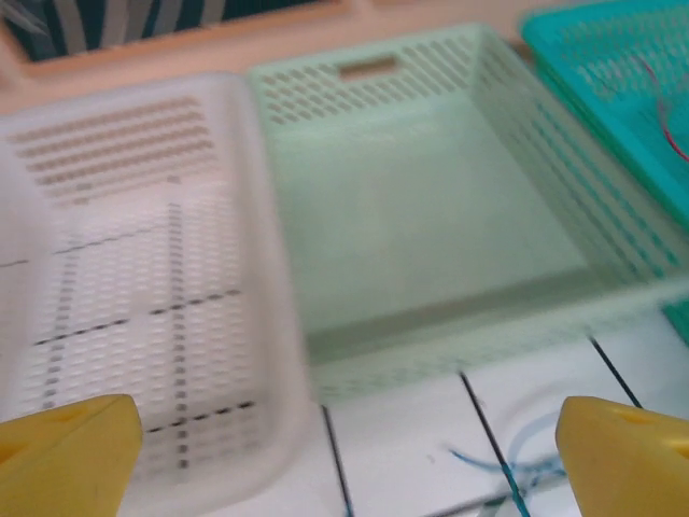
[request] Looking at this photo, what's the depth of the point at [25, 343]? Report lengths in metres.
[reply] Around 0.340 m.
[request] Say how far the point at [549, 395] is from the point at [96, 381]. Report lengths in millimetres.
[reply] 327 mm
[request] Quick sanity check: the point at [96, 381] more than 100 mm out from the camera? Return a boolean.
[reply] true
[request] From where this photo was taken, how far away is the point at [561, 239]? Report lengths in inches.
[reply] The camera is 14.2 in from the point at [561, 239].
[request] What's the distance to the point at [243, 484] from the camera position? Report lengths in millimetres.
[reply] Around 176 mm.
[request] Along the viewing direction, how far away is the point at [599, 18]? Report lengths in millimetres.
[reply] It's 389 mm away.
